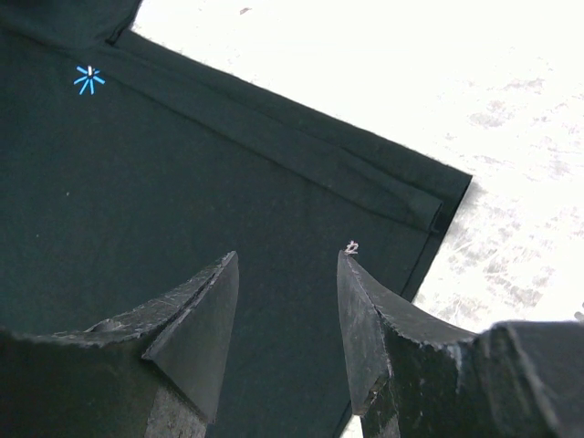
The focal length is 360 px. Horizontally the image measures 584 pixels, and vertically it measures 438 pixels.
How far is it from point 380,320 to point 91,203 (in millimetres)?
426

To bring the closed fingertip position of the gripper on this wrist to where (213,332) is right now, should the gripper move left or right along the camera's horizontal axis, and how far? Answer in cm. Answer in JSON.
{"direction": "left", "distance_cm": 2.1}

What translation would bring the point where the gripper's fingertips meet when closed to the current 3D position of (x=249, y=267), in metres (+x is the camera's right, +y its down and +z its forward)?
(-0.043, 0.031, 0.201)

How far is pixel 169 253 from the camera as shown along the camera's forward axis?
377 millimetres

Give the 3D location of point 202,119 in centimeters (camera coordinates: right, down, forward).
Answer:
(-10.6, -10.7, 39.0)

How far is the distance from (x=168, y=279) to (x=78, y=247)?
0.419 feet

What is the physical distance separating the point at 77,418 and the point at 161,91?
41.9cm

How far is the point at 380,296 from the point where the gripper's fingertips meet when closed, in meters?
0.059

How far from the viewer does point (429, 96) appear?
1.073ft

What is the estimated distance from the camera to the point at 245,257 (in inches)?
13.89

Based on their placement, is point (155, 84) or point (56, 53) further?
point (56, 53)

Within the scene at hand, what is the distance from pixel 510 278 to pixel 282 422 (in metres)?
0.231

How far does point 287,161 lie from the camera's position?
0.351 m

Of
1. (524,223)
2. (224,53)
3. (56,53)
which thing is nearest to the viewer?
(524,223)

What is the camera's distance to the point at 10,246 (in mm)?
441

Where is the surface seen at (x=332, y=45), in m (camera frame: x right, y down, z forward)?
(0.034, -0.174, 0.362)

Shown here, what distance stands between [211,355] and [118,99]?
1.369 feet

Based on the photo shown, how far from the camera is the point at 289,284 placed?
336mm

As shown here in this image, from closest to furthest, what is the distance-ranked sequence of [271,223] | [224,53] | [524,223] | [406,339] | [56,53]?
[406,339], [524,223], [271,223], [224,53], [56,53]

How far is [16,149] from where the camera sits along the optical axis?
46.2cm

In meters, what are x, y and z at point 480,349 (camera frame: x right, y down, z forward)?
(0.019, 0.014, 0.038)

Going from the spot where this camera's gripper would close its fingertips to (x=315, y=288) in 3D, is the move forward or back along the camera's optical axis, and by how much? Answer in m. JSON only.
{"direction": "forward", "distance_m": 0.180}

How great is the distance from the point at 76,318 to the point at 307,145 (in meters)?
0.320

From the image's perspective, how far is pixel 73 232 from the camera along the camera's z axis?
0.416 meters

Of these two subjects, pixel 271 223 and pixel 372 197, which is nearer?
pixel 372 197

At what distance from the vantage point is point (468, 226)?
30.2 cm

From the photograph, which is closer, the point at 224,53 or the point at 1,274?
the point at 224,53
